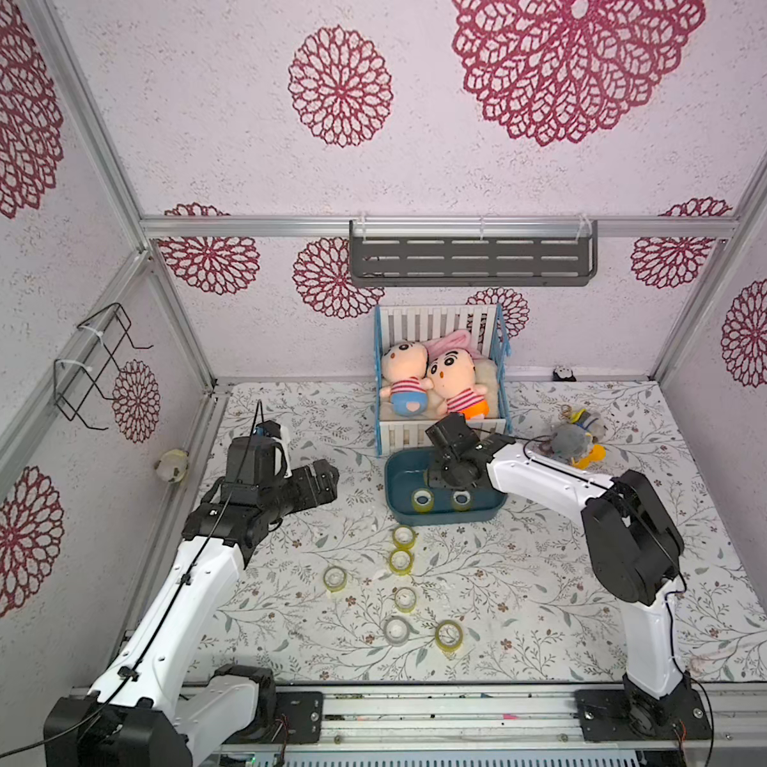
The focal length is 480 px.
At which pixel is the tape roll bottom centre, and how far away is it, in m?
(449, 634), 0.839 m
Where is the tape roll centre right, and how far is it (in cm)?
(422, 500), 100.4 cm
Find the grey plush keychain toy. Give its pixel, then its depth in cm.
(576, 441), 103.8 cm
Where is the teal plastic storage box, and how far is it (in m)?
(410, 496), 1.001 m
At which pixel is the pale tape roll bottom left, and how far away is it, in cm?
(397, 628), 84.6 cm
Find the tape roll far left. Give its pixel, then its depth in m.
(334, 578), 0.905 m
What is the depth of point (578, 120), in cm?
82.4
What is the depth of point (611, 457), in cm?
108.7
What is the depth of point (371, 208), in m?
0.94
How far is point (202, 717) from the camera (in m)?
0.52
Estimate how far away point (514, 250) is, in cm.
95.3
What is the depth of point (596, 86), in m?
0.79
